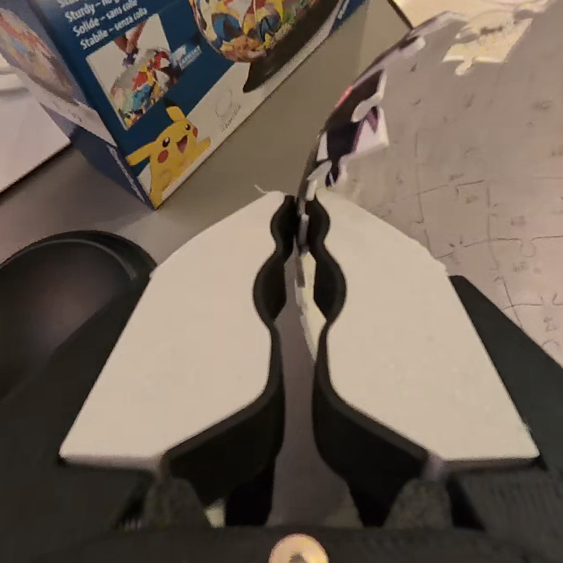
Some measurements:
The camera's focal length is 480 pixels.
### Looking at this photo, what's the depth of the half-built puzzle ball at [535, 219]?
Its depth is about 162 mm.

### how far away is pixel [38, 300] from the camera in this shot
207 mm from the camera.

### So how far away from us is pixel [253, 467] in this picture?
Roughly 78 mm from the viewpoint.

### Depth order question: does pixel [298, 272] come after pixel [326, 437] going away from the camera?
yes

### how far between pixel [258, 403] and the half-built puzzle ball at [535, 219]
I get 134 mm.

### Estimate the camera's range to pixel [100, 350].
Approximately 81 mm.

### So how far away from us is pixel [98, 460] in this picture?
Looks like 67 mm.

